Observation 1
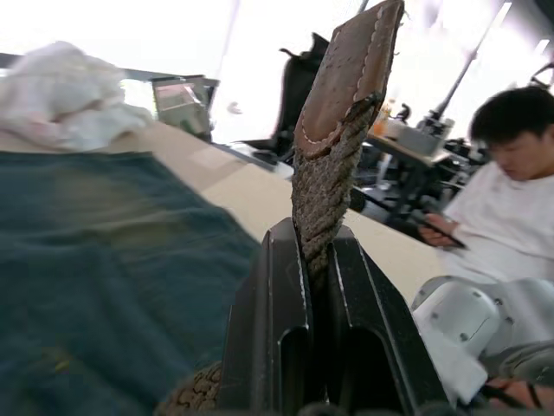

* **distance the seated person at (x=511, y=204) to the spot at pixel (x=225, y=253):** 37.7 inches
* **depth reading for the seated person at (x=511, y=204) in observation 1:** 38.8 inches
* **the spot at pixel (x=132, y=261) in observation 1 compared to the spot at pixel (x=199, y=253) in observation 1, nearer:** The spot at pixel (x=132, y=261) in observation 1
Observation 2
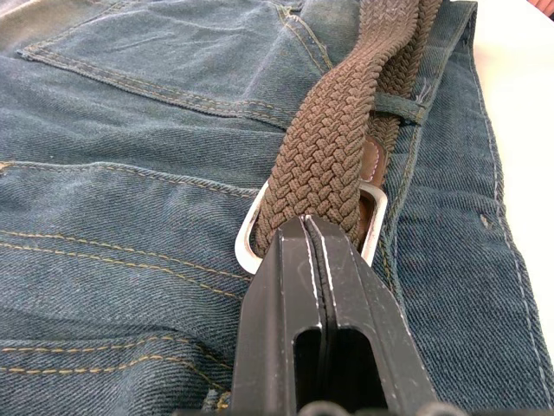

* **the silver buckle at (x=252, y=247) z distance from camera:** 3.9 inches
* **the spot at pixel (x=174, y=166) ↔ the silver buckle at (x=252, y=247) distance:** 2.3 inches
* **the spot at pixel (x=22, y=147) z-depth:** 5.6 inches
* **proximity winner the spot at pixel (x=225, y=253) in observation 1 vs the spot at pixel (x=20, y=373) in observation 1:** The spot at pixel (x=20, y=373) in observation 1
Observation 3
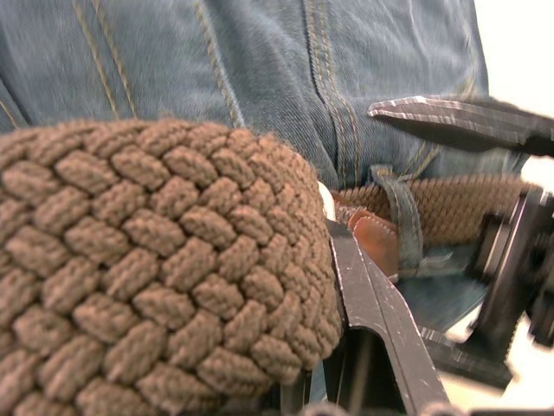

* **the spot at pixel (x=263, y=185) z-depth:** 2.2 inches
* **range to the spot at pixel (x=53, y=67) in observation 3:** 4.1 inches
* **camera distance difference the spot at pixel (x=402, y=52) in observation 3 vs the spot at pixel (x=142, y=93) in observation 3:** 4.1 inches
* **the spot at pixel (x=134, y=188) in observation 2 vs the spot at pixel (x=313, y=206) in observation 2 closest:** The spot at pixel (x=313, y=206) in observation 2
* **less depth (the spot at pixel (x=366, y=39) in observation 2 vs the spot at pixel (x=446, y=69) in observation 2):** The spot at pixel (x=366, y=39) in observation 2
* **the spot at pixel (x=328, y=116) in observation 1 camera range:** 3.2 inches
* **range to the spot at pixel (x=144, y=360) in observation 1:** 9.5 inches
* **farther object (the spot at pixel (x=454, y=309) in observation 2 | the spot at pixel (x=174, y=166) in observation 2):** The spot at pixel (x=174, y=166) in observation 2
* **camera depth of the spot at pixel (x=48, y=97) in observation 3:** 4.1 inches
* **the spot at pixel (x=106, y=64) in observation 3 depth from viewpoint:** 4.5 inches
